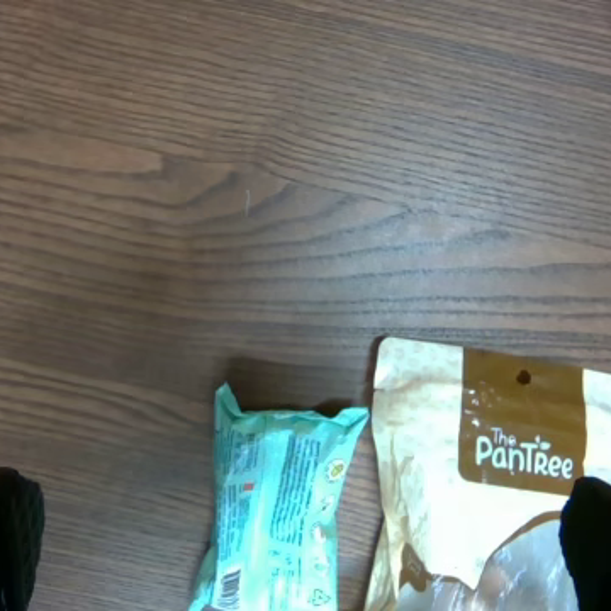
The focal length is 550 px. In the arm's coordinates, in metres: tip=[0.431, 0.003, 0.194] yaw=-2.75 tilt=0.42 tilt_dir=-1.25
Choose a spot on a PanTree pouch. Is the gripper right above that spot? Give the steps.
PanTree pouch: pixel (496, 425)
Where the gripper would land: (282, 355)
Offset right in the image ~ 0.106 m
Offset up in the image ~ -0.031 m
Image right, in the arm's axes = (cos(yaw), sin(yaw)) = (cos(-2.75), sin(-2.75)) = (-0.924, -0.382)
Image up, in the arm's axes = (-sin(yaw), cos(yaw)) = (0.382, -0.924)
Move = offset right * image right + offset up * image up = 0.106 * (-0.924, -0.382) + (-0.031) * (0.382, -0.924) = (-0.110, -0.012) m
New position = tip + move = (0.431, 0.003) + (-0.110, -0.012) = (0.321, -0.009) m
Length of the move = sqrt((-0.110)**2 + (-0.012)**2) = 0.111 m
Lined up (within 0.02 m)? 0.111 >= 0.02, so no
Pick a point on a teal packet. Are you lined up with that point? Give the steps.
Teal packet: pixel (282, 450)
Where the gripper would land: (282, 355)
Offset right in the image ~ 0.000 m
Offset up in the image ~ -0.042 m
Image right, in the arm's axes = (cos(yaw), sin(yaw)) = (cos(-2.75), sin(-2.75)) = (-0.924, -0.382)
Image up, in the arm's axes = (-sin(yaw), cos(yaw)) = (0.382, -0.924)
Move = offset right * image right + offset up * image up = 0.000 * (-0.924, -0.382) + (-0.042) * (0.382, -0.924) = (-0.016, 0.039) m
New position = tip + move = (0.431, 0.003) + (-0.016, 0.039) = (0.415, 0.042) m
Length of the move = sqrt((-0.016)**2 + 0.039**2) = 0.042 m
Lined up (within 0.02 m)? 0.042 >= 0.02, so no
